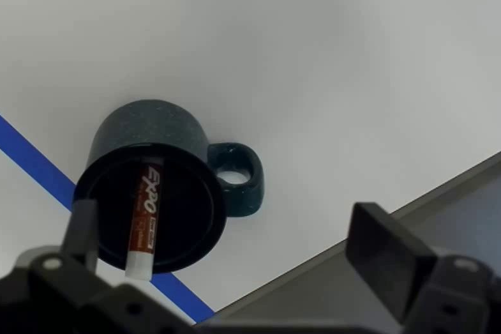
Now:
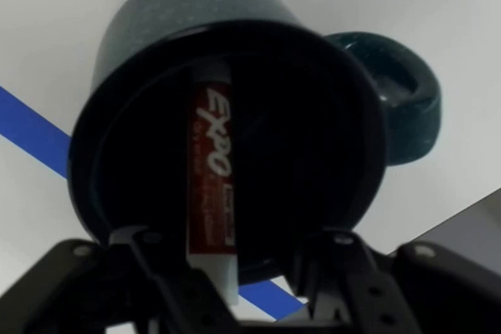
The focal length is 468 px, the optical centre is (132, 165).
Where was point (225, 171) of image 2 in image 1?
[152, 210]
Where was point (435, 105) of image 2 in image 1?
[256, 188]
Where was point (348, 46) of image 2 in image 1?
[231, 150]
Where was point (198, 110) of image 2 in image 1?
[143, 177]
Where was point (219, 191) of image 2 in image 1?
[148, 220]
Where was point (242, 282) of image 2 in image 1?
[155, 269]
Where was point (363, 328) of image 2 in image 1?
on the gripper
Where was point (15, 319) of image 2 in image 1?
on the gripper
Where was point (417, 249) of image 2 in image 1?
on the gripper
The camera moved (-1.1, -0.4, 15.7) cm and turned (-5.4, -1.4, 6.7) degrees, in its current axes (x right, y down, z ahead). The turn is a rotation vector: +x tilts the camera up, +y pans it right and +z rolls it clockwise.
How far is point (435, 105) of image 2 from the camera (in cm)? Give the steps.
Match in image 1: (256, 188)
Lens distortion: small
With the camera's turn undone = (256, 188) rotated by (5.4, 1.4, -6.7) degrees = (268, 129)
Parallax in x = 268 - 435 = -167 px
Pixels from centre = 268 - 132 = 136 px
Depth = (focal length * move right - pixels from centre * move ahead) / parallax = (468 * (-1.1) - 136 * 15.7) / (-167) = (-514.8 - 2135.2) / (-167) = -2650 / (-167) = 15.9 cm
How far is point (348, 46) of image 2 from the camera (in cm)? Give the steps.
Match in image 1: (231, 150)
Lens distortion: small
With the camera's turn undone = (231, 150) rotated by (5.4, 1.4, -6.7) degrees = (239, 93)
Parallax in x = 239 - 348 = -109 px
Pixels from centre = 239 - 132 = 107 px
Depth = (focal length * move right - pixels from centre * move ahead) / parallax = (468 * (-1.1) - 107 * 15.7) / (-109) = (-514.8 - 1679.9) / (-109) = -2194.7 / (-109) = 20.1 cm
